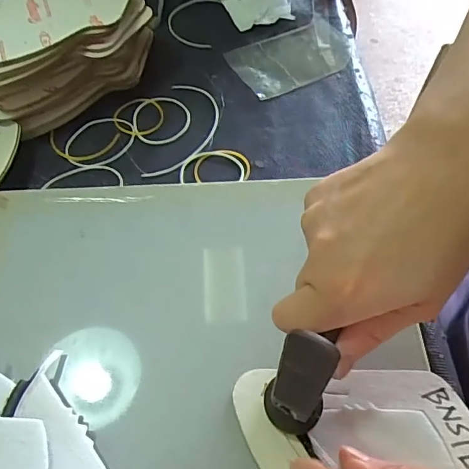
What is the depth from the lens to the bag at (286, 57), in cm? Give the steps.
Opposite edges: (240, 79), (346, 36)
Physical span across the view ~ 10.9 cm
Apparent span = sqrt((346 - 240)**2 + (79 - 36)**2) = 114 px
Focal length ~ 460 px
Depth = focal length * physical span / apparent span = 460 * 10.9 / 114 = 44.0 cm
